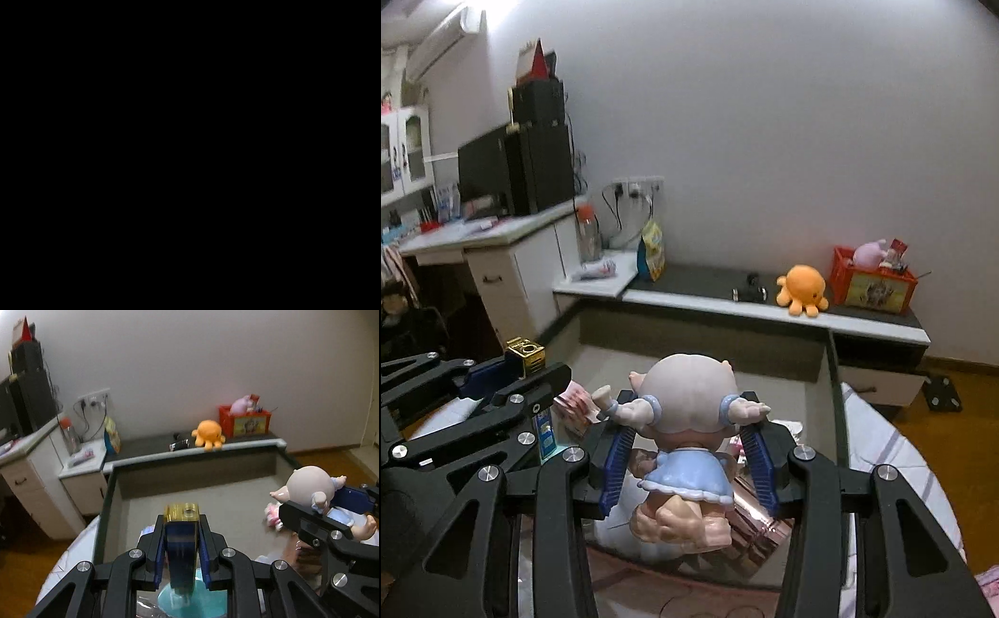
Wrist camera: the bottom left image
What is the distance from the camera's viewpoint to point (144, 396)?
1.06 m

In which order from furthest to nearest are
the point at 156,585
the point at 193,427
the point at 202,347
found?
the point at 193,427
the point at 202,347
the point at 156,585

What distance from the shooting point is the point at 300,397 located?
4.173 feet

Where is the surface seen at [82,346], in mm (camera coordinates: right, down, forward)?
(-666, -774, 756)

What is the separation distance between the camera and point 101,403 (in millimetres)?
995

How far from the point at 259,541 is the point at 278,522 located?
0.03 metres

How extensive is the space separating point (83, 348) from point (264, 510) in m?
1.25

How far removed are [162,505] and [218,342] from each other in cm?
114.7

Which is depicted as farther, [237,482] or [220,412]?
[220,412]

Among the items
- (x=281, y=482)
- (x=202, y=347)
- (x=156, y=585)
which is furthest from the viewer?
(x=202, y=347)

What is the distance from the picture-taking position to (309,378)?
3.853 ft

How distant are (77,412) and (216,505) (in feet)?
3.85

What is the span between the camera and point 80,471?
82.4 cm

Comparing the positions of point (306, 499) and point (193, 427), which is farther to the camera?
point (193, 427)

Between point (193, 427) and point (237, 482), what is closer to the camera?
point (237, 482)

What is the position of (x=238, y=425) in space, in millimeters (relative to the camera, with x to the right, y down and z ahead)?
(322, -251, 1074)

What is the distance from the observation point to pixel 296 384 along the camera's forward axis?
1197 mm

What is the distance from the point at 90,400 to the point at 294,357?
64.20 inches

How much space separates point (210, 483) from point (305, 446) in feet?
6.00

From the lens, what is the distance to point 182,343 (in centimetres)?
91.2

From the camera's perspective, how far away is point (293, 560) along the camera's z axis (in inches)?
4.76

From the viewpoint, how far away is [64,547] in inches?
33.58

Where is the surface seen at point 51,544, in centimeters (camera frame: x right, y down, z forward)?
(-99.2, 57.1, 84.5)
